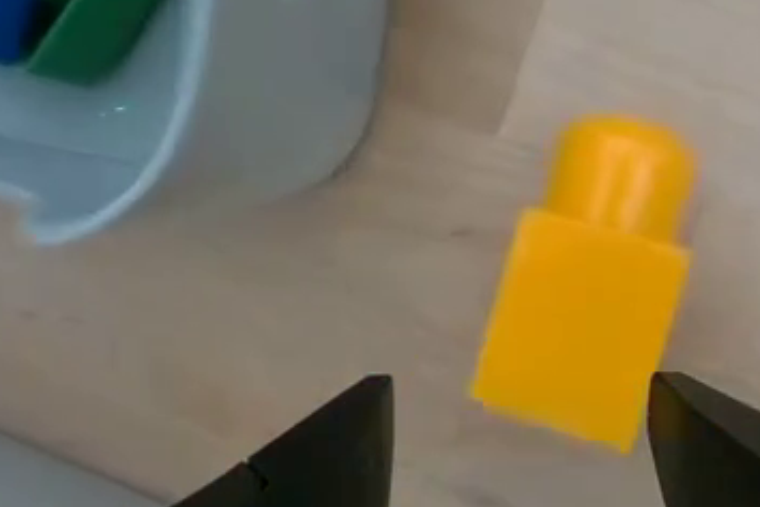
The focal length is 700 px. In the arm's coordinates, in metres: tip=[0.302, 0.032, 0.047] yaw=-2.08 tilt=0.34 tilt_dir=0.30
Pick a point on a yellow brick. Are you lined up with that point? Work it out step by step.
Yellow brick: at (589, 293)
Where the gripper would land: (537, 369)
Gap right in the picture ≈ 0.009 m
Gap up in the picture ≈ 0.014 m
Picture right, in the arm's axes = (cos(yaw), sin(yaw)) = (cos(-2.08), sin(-2.08)) = (-0.487, -0.873)
Picture up, in the arm's axes = (-sin(yaw), cos(yaw)) = (0.873, -0.487)
Move = gap right × picture right + gap up × picture up = 0.009 × (-0.487, -0.873) + 0.014 × (0.873, -0.487) = (0.008, -0.015) m
Goal = tip + move = (0.302, 0.032) + (0.008, -0.015) = (0.310, 0.017) m
Distance to move = √(0.008² + (-0.015)²) = 0.017 m
Lined up (within 0.02 m)? 0.017 < 0.02, so yes
